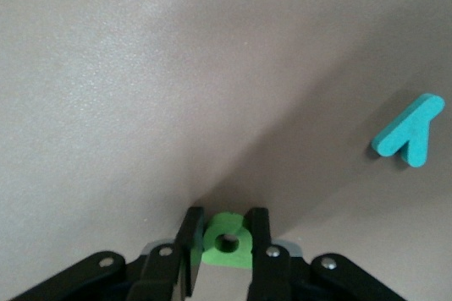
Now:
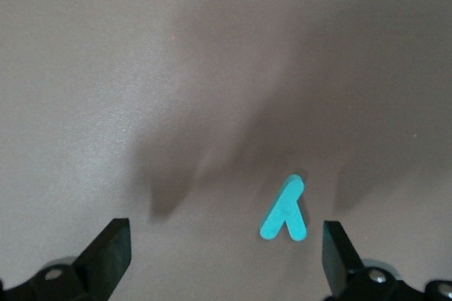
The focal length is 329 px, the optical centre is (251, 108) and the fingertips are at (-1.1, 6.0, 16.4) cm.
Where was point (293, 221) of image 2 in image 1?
[417, 142]
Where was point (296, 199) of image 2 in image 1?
[430, 119]
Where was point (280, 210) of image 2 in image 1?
[408, 128]
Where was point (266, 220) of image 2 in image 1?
[387, 135]
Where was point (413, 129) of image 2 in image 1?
out of view
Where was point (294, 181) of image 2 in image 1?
[431, 100]
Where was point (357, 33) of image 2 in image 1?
out of view
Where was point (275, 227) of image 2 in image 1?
[395, 145]
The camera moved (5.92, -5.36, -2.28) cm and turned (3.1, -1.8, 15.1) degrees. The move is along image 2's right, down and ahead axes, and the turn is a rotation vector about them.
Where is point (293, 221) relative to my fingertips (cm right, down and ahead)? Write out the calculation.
Same point in image 1: (417, 142)
Lens distortion: small
Corrected for the turn = (417, 142) rotated by (-3.1, 1.8, -15.1) degrees = (436, 114)
Disparity in x = 436 - 293 = 143 px
Pixels from centre = 436 - 251 = 185 px
Depth = (focal length × move right - pixels from centre × move ahead) / disparity = (329 × 5.92 - 185 × (-2.28)) / 143 = (1947.68 - (-421.8)) / 143 = 2369.48 / 143 = 16.6 cm
Right of the camera = (x - centre x) × depth / focal length = (293 - 251) × 16.6 / 329 = 2.1 cm
Down from the camera = (y - centre y) × depth / focal length = (221 - 108) × 16.6 / 329 = 5.7 cm
Offset = (right, down, depth) - fingertips = (2.1, 5.7, 16.6) - (-1.1, 6.0, 16.4) = (3.2, -0.3, 0.2) cm
Between the fingers? maybe
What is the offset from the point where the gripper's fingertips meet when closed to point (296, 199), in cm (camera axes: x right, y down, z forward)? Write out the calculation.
Same point in image 1: (430, 119)
Lens distortion: small
Corrected for the turn = (430, 119) rotated by (-3.1, 1.8, -15.1) degrees = (442, 88)
Disparity in x = 442 - 296 = 146 px
Pixels from centre = 442 - 251 = 191 px
Depth = (focal length × move right - pixels from centre × move ahead) / disparity = (329 × 5.92 - 191 × (-2.28)) / 146 = (1947.68 - (-435.48)) / 146 = 2383.16 / 146 = 16.3 cm
Right of the camera = (x - centre x) × depth / focal length = (296 - 251) × 16.3 / 329 = 2.2 cm
Down from the camera = (y - centre y) × depth / focal length = (199 - 108) × 16.3 / 329 = 4.5 cm
Offset = (right, down, depth) - fingertips = (2.2, 4.5, 16.3) - (-1.1, 6.0, 16.4) = (3.3, -1.5, -0.1) cm
Between the fingers? maybe
